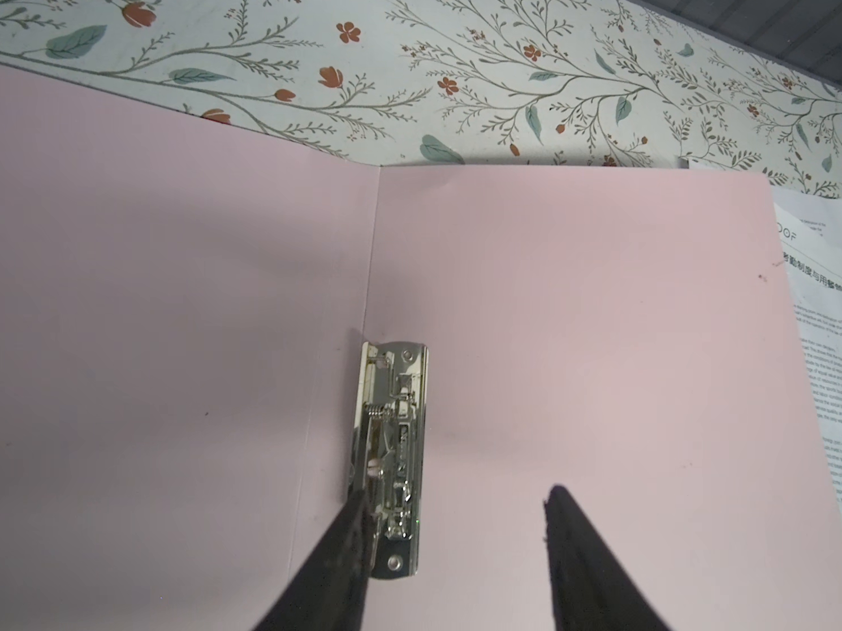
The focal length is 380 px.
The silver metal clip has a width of 3.3 centimetres.
